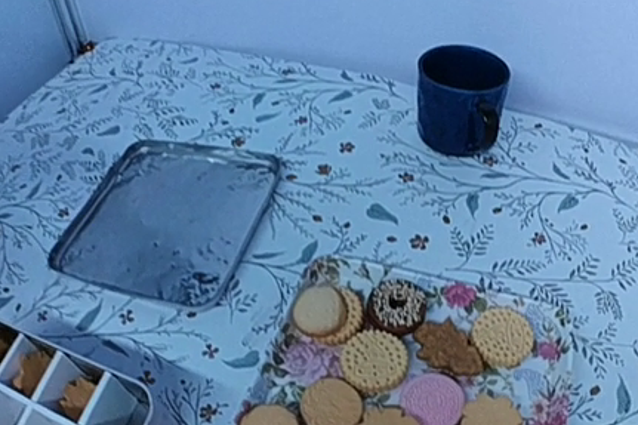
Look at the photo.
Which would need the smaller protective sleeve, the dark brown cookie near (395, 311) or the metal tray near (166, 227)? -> the dark brown cookie
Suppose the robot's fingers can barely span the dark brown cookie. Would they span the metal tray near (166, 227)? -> no
